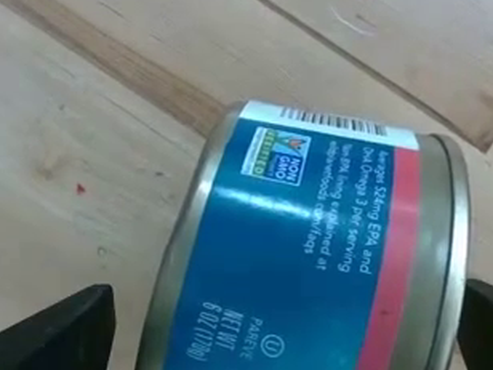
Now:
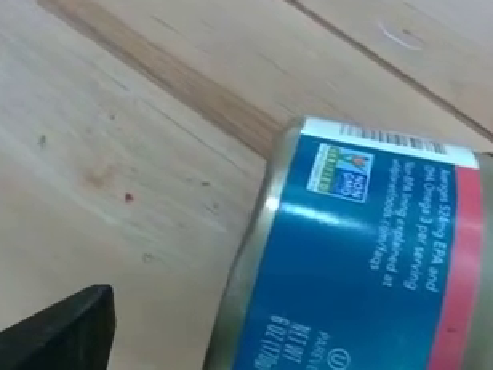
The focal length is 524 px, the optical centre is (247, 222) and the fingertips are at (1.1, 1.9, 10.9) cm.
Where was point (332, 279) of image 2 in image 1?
[265, 264]
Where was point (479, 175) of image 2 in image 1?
[418, 156]
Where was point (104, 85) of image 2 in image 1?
[53, 75]
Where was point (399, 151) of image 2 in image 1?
[338, 133]
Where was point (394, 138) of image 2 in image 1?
[335, 121]
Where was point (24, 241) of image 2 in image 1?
out of view
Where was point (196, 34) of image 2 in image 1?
[147, 22]
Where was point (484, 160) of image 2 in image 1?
[424, 141]
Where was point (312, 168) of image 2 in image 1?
[248, 152]
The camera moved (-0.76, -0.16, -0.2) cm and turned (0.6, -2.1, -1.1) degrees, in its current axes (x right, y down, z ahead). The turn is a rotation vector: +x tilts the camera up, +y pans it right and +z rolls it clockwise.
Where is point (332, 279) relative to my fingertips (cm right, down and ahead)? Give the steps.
In image 1: (265, 264)
Lens distortion: small
With the camera's turn undone = (265, 264) rotated by (-0.6, 2.1, 1.1) degrees = (283, 270)
Shift in x = 283 − 332 = -49 px
Pixels from centre = 283 − 247 = 36 px
Depth = (focal length × move right − pixels from centre × move ahead) / shift = (524 × (-0.76) − 36 × (-0.2)) / (-49) = (-398.24 − (-7.2)) / (-49) = -391.04 / (-49) = 8.0 cm
Right of the camera = (x − centre x) × depth / focal length = (332 − 247) × 8.0 / 524 = 1.3 cm
Down from the camera = (y − centre y) × depth / focal length = (279 − 222) × 8.0 / 524 = 0.9 cm
From the fingertips = (right, down, depth) − fingertips = (1.3, 0.9, 8.0) − (1.1, 1.9, 10.9) = (0.2, -1.0, -2.9) cm
Between the fingers? no
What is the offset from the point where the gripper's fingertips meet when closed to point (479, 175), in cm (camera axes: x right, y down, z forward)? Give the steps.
In image 1: (418, 156)
Lens distortion: small
With the camera's turn undone = (418, 156) rotated by (-0.6, 2.1, 1.1) degrees = (440, 164)
Shift in x = 440 − 479 = -39 px
Pixels from centre = 440 − 247 = 193 px
Depth = (focal length × move right − pixels from centre × move ahead) / shift = (524 × (-0.76) − 193 × (-0.2)) / (-39) = (-398.24 − (-38.6)) / (-39) = -359.64 / (-39) = 9.2 cm
Right of the camera = (x − centre x) × depth / focal length = (479 − 247) × 9.2 / 524 = 4.1 cm
Down from the camera = (y − centre y) × depth / focal length = (175 − 222) × 9.2 / 524 = -0.8 cm
From the fingertips = (right, down, depth) − fingertips = (4.1, -0.8, 9.2) − (1.1, 1.9, 10.9) = (3.0, -2.7, -1.7) cm
Between the fingers? no
